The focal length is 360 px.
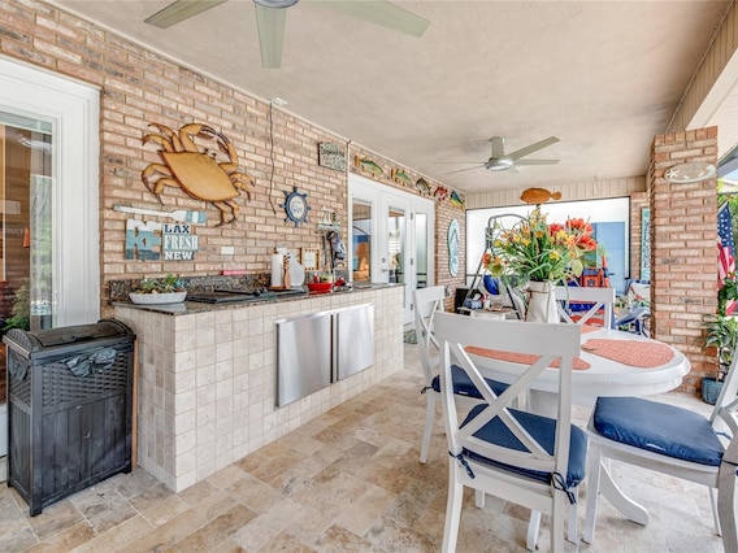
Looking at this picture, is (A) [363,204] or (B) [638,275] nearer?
(A) [363,204]

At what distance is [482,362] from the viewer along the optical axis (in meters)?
1.51

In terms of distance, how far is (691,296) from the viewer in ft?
10.0

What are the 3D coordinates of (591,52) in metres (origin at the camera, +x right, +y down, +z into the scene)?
(1.54, -1.55, 2.45)

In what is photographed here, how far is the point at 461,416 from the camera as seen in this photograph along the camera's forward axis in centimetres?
276

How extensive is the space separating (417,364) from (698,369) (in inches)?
99.0

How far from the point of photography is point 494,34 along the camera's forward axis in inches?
89.3

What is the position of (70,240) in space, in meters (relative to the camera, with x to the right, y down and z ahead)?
(-1.75, -0.21, 2.22)

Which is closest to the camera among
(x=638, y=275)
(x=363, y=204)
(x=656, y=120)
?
(x=656, y=120)

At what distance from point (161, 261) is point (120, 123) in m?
0.89

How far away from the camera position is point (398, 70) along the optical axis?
9.01ft

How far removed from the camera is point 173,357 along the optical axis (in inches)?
73.9

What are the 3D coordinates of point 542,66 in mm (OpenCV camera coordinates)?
(1300, -1566, 2657)

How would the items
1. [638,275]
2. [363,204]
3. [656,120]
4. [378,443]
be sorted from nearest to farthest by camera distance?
[378,443] → [656,120] → [363,204] → [638,275]

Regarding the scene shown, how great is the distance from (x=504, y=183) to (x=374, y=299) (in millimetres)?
4513

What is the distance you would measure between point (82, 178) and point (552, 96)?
3585mm

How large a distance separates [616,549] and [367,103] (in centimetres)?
344

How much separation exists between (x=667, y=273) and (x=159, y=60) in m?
4.38

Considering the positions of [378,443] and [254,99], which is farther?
[254,99]

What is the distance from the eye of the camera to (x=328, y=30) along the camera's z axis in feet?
7.42

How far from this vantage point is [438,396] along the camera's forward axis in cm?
207

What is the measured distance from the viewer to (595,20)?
6.93 feet

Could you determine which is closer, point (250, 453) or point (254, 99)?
point (250, 453)
